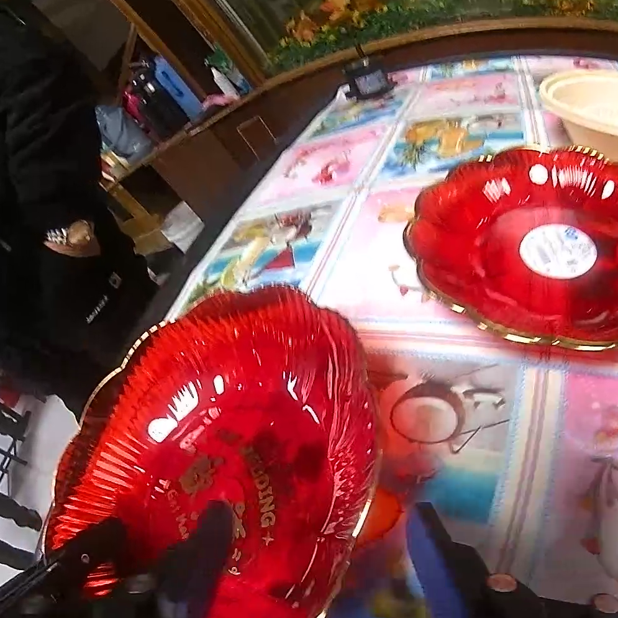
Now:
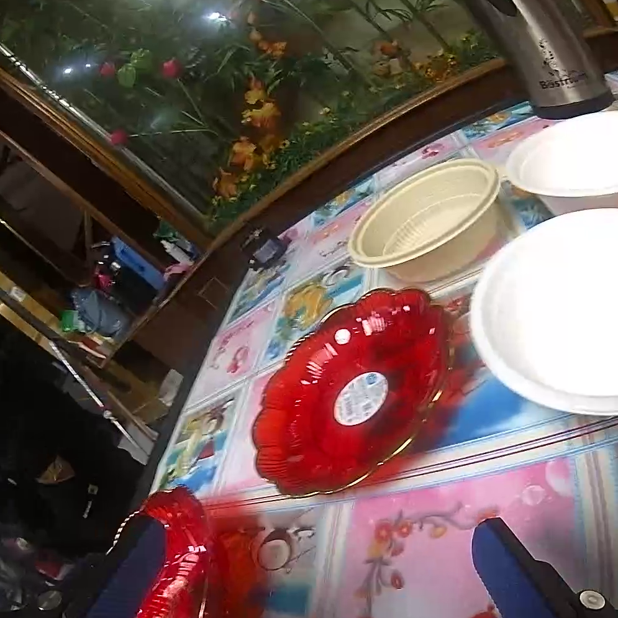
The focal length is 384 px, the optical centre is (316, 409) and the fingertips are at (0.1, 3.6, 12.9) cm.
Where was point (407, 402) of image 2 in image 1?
out of view
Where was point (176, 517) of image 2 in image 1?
[296, 318]
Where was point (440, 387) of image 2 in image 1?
out of view
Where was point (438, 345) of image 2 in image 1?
out of view
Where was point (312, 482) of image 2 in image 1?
[524, 325]
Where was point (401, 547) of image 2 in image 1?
out of view
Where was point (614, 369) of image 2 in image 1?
out of view
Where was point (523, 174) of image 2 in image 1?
out of view
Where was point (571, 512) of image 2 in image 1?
out of view
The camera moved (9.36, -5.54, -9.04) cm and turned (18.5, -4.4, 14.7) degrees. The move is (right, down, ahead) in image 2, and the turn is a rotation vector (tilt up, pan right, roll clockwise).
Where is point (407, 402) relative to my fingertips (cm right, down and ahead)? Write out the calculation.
In image 1: out of view, so can't triangulate
Depth by eye ≈ 23.7 cm
Right of the camera = (x − centre x) × depth ÷ focal length = (407 − 316) × 23.7 ÷ 384 = 5.6 cm
Down from the camera = (y − centre y) × depth ÷ focal length = (402 − 409) × 23.7 ÷ 384 = -0.4 cm
Offset = (right, down, depth) − fingertips = (5.6, -0.4, 23.7) − (0.1, 3.6, 12.9) = (5.5, -4.0, 10.8) cm
Between the fingers? no
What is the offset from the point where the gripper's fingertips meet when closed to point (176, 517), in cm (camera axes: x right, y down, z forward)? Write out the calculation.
In image 1: (296, 318)
Lens distortion: too large to triangulate
Depth by eye ≈ 24.8 cm
Right of the camera ≈ -9.8 cm
Down from the camera ≈ 7.5 cm
Offset = (right, down, depth) − fingertips = (-9.8, 7.5, 24.8) − (0.1, 3.6, 12.9) = (-9.9, 3.9, 11.9) cm
Between the fingers? no
